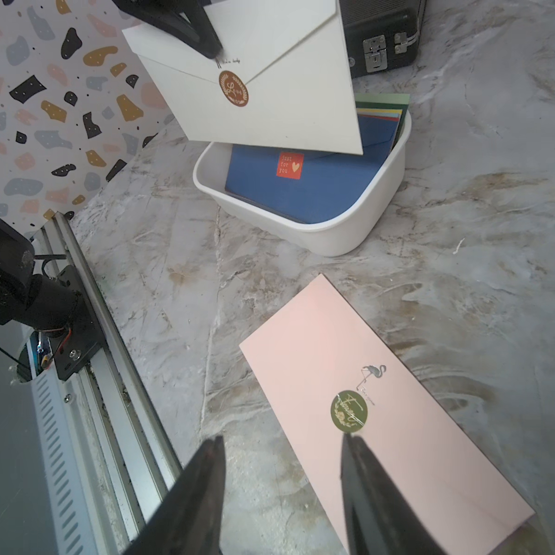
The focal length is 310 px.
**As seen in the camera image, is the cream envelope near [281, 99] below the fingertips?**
No.

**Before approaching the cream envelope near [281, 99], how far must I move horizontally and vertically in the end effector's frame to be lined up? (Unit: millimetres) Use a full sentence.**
To line the gripper up with the cream envelope near [281, 99] in its own frame, it should move 4 millimetres to the left and 95 millimetres up.

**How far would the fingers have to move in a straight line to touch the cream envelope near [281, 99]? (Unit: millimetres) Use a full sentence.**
Measured at the fingertips, my distance to the cream envelope near [281, 99] is 242 millimetres.

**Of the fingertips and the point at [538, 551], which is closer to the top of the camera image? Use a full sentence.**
The fingertips are nearer the top of the camera image than the point at [538, 551].

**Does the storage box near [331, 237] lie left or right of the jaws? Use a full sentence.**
In this image, the storage box near [331, 237] sits on the gripper's right.

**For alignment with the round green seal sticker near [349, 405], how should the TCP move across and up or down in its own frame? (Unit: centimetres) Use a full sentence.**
Aligning the claw with the round green seal sticker near [349, 405] in the gripper's own frame takes 5.2 centimetres to the right and 11.1 centimetres down.

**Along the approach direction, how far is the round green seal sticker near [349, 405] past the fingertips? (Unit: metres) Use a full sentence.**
The forward offset of the round green seal sticker near [349, 405] from the gripper's fingertips along the tool axis is 0.118 metres.

